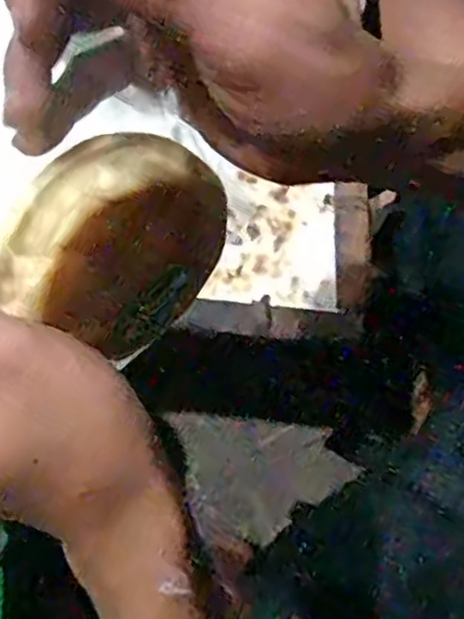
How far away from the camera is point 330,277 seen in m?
0.474

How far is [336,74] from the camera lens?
7.44 inches

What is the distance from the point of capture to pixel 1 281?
0.693 ft

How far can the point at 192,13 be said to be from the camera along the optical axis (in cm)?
16.9

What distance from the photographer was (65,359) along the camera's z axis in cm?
19.4

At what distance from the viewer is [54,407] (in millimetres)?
184

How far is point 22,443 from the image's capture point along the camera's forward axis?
0.182 meters

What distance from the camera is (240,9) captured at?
6.82 inches

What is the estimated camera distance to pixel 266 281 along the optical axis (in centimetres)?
47.1
